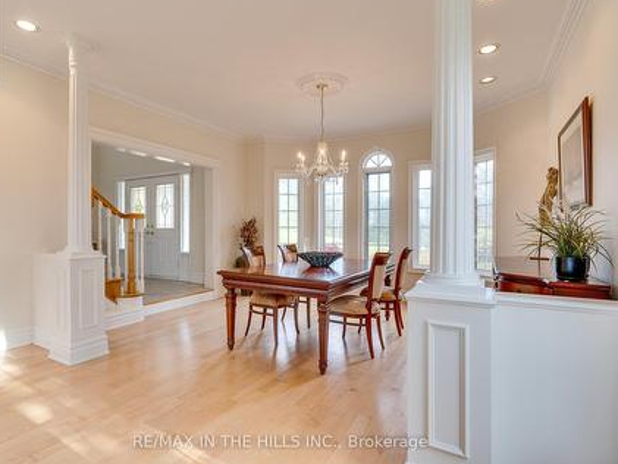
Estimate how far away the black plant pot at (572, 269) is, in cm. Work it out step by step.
Edge pixels: (555, 269), (588, 269)
True size ≈ 18.2 cm
Apparent size = 588 − 555 = 33 px
Focal length ≈ 360 px
Distance from the camera = focal length × true size / apparent size = 360 × 18.2 / 33 = 198.5 cm
